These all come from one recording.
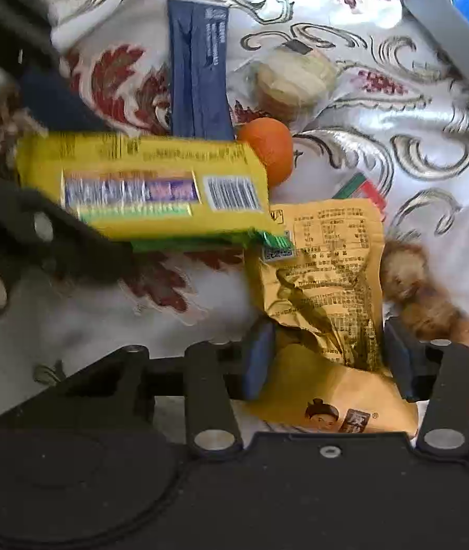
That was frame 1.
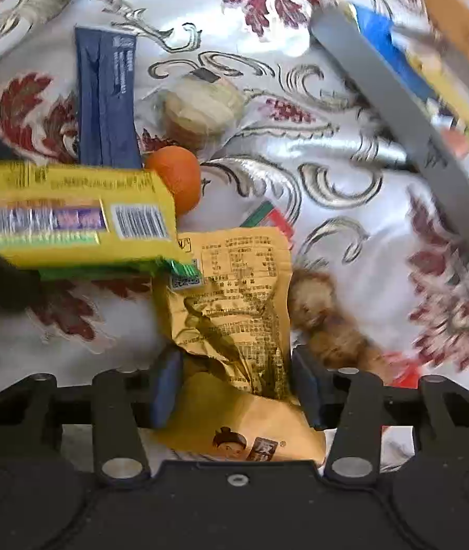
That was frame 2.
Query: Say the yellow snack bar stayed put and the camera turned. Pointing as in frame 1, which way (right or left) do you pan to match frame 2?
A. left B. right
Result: B
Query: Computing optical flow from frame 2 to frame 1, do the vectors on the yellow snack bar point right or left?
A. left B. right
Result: B
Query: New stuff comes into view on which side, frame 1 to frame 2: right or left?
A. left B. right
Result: B
